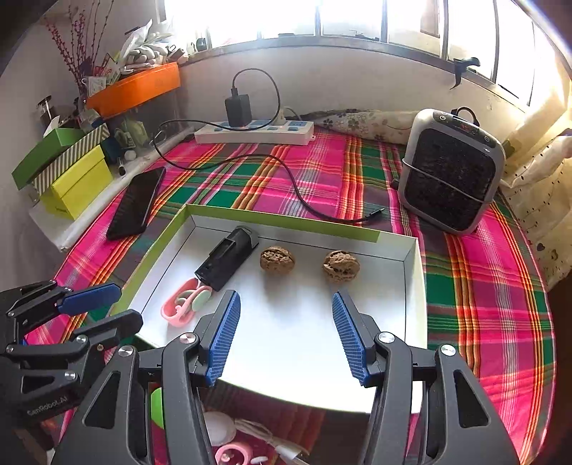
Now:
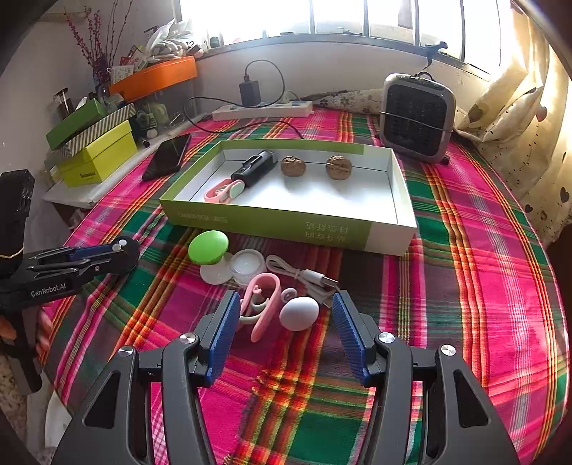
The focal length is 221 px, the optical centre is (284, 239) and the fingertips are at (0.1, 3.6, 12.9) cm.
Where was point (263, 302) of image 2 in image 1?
out of view
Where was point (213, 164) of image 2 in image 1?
[180, 237]
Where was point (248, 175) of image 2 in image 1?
[216, 277]
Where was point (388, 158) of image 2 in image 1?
[409, 250]
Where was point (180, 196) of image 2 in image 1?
[134, 302]
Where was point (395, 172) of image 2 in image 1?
[416, 277]
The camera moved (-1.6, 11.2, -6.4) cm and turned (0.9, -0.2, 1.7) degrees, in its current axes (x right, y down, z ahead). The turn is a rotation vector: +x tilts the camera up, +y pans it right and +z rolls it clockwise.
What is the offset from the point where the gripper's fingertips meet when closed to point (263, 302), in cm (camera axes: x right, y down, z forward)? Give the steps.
Match in image 1: out of view, so can't triangulate
Estimated depth ≈ 14.3 cm
Right of the camera = (x - centre x) × depth / focal length = (263 - 284) × 14.3 / 221 = -1.4 cm
Down from the camera = (y - centre y) × depth / focal length = (302 - 239) × 14.3 / 221 = 4.1 cm
Offset = (right, down, depth) - fingertips = (-1.4, 4.1, 14.3) - (0.1, 3.6, 12.9) = (-1.5, 0.5, 1.4) cm
If I closed now, would that point be between the fingertips? maybe
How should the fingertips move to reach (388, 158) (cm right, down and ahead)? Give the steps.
Match in image 1: (409, 250)
Lens distortion: too large to triangulate
Estimated depth ≈ 24.6 cm
Right of the camera ≈ 13.4 cm
Down from the camera ≈ -10.4 cm
Offset = (right, down, depth) - fingertips = (13.4, -10.4, 24.6) - (0.1, 3.6, 12.9) = (13.3, -14.0, 11.7) cm
If I closed now, would that point be between the fingertips? no
